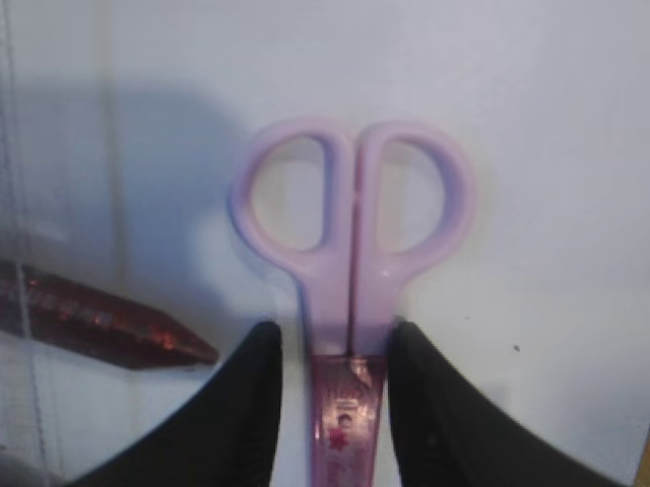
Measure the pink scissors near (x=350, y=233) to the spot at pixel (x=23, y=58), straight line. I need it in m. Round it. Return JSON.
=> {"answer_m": 0.07}
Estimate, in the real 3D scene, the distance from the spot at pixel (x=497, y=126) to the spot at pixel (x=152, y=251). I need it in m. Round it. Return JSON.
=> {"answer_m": 0.08}
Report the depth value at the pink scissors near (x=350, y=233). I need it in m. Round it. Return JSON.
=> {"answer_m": 0.10}
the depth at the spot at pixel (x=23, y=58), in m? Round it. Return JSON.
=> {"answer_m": 0.09}
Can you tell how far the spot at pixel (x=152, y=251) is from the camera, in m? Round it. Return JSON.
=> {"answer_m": 0.10}
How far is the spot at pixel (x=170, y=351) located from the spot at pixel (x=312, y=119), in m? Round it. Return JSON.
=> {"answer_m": 0.05}
